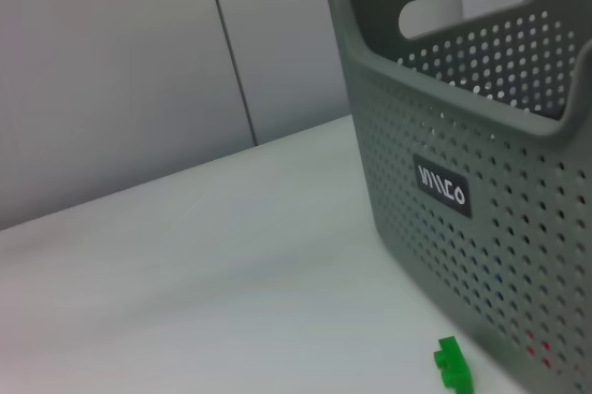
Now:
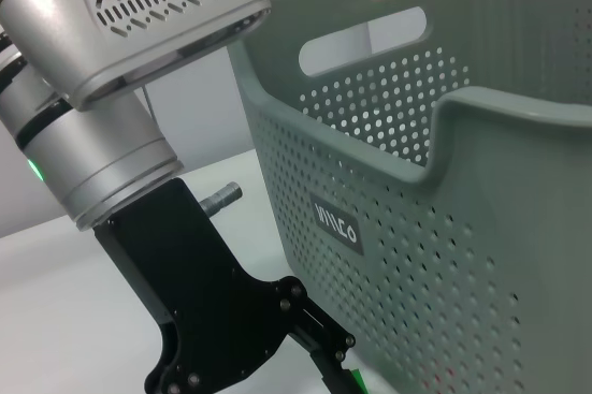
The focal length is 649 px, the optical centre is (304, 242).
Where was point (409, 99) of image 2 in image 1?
[510, 65]
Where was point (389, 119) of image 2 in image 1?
[488, 86]
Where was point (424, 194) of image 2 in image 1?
[553, 150]
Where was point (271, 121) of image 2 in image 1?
[375, 82]
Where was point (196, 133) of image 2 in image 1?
[281, 101]
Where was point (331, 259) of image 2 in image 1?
[432, 224]
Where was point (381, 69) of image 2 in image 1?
[483, 32]
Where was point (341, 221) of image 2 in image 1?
[448, 183]
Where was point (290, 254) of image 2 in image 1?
[382, 222]
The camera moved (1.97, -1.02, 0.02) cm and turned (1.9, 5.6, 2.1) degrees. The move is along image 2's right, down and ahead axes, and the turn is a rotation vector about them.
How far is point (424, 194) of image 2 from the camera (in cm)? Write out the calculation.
Match in image 1: (553, 150)
Lens distortion: small
Without the rotation = (553, 150) rotated by (-1.9, -5.6, -2.1) degrees = (479, 167)
Parallax in x = 479 - 424 = 55 px
Pixels from centre = 479 - 304 = 175 px
Depth = (focal length · move right - pixels from centre · move ahead) / parallax = (649 · 1.97 - 175 · 0.02) / 55 = (1278.53 - 3.5) / 55 = 1275.03 / 55 = 23.2 cm
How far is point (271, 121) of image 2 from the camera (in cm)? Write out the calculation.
Match in image 1: (375, 82)
Lens distortion: small
Without the rotation = (375, 82) rotated by (-1.9, -5.6, -2.1) degrees = (306, 104)
Parallax in x = 306 - 271 = 35 px
Pixels from centre = 306 - 304 = 2 px
Depth = (focal length · move right - pixels from centre · move ahead) / parallax = (649 · 1.97 - 2 · 0.02) / 35 = (1278.53 - 0.04) / 35 = 1278.49 / 35 = 36.5 cm
